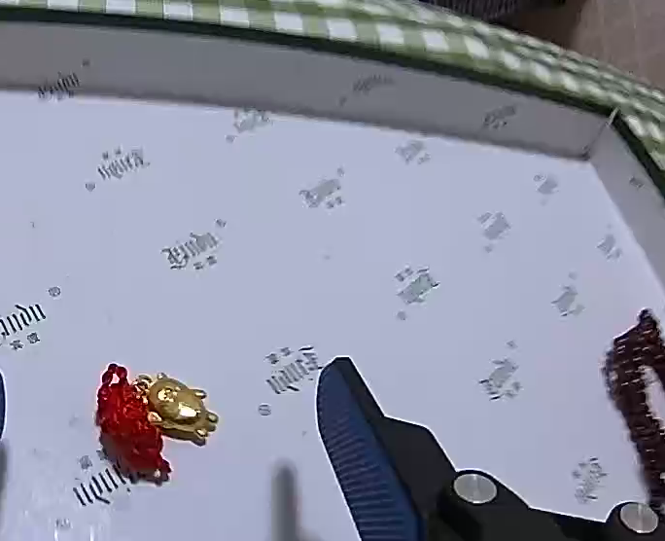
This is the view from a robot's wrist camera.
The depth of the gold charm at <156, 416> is 13.7 centimetres.
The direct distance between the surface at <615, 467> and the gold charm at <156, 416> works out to 15.8 centimetres.
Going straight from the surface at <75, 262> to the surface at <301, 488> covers 9.0 centimetres.
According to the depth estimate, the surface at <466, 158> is 26.9 centimetres from the camera.
